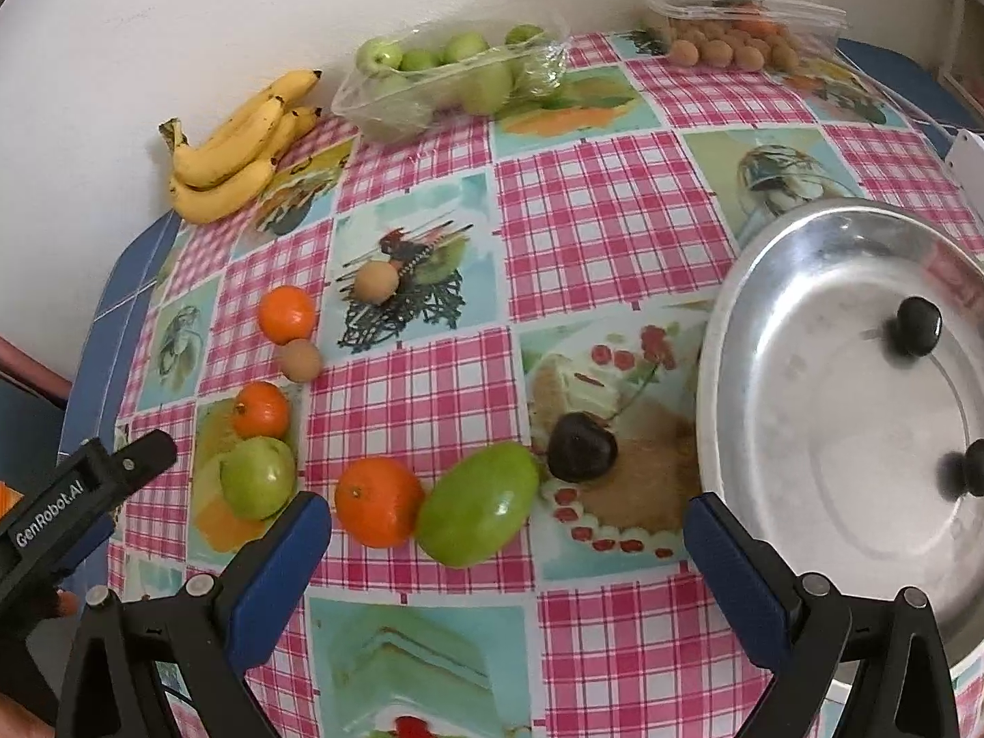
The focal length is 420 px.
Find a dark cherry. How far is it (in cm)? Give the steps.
Position in the image: (582, 448)
Endpoints: (549, 433), (612, 466)
Size in pixels = √((612 − 549)² + (466 − 433)²) = 71 px
Real size ≈ 2.8 cm
Depth = focal length × real size / size in pixels = 420 × 2.8 / 71 = 16.6 cm
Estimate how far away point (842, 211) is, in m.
0.144
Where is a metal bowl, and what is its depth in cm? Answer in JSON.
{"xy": [766, 344], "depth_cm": 16.3}
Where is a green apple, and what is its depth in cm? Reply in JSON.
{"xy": [257, 477], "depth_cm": 18.2}
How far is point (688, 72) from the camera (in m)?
0.253
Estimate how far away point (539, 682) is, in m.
0.141
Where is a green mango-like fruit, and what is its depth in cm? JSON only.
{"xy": [477, 504], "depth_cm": 14.8}
